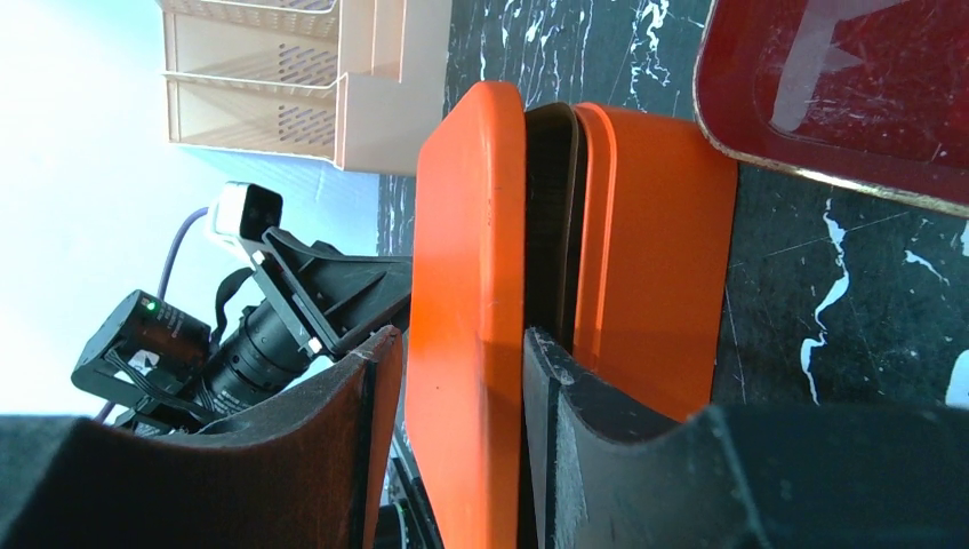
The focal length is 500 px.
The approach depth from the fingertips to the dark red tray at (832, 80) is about 4.8 centimetres.
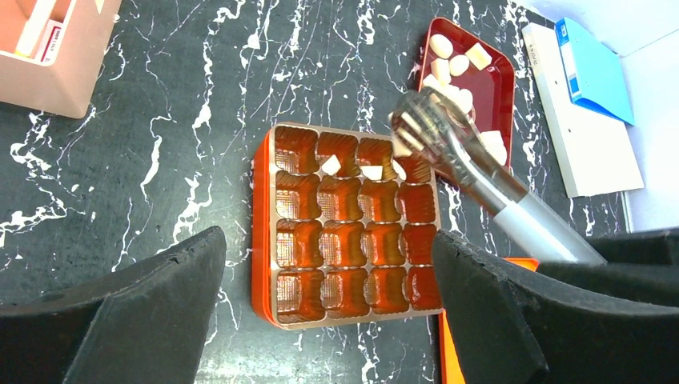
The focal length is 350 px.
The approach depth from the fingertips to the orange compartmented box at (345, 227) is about 11.7 centimetres.
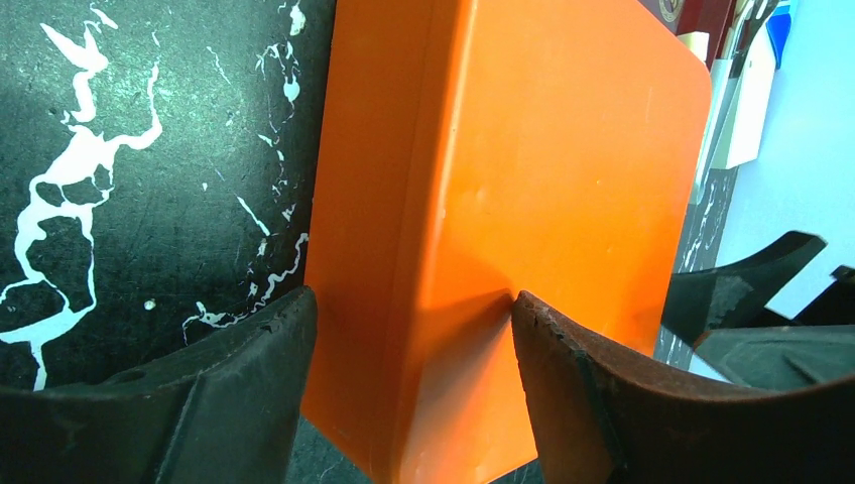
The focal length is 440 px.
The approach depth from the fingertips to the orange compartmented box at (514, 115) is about 2.9 centimetres.
